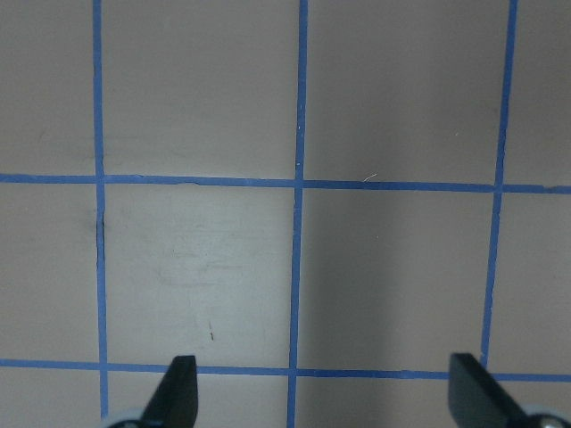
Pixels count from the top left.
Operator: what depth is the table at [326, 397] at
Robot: Depth: 20.8 inches.
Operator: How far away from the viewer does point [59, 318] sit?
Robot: Estimated at 20.5 inches.
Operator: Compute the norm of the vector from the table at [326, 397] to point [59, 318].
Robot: Roughly 13.9 inches in a straight line.
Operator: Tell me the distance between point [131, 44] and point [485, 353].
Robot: It's about 22.7 inches.
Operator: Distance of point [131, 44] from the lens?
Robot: I'd say 19.1 inches.
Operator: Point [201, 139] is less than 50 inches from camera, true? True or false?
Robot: true
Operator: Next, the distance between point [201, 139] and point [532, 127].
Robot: It's about 15.6 inches.
